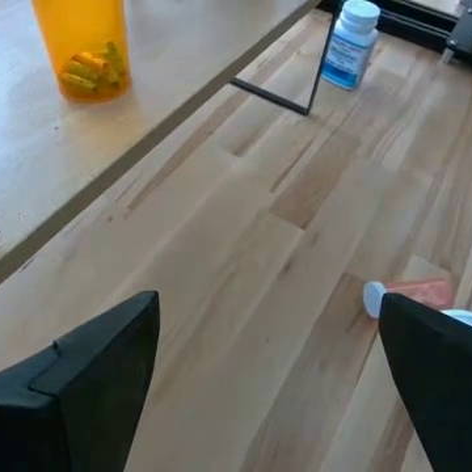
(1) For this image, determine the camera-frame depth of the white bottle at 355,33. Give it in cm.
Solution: 45.0cm.
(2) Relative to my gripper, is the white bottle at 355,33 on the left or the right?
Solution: Right.
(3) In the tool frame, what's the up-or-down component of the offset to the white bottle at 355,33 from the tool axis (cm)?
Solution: 10.8cm up.
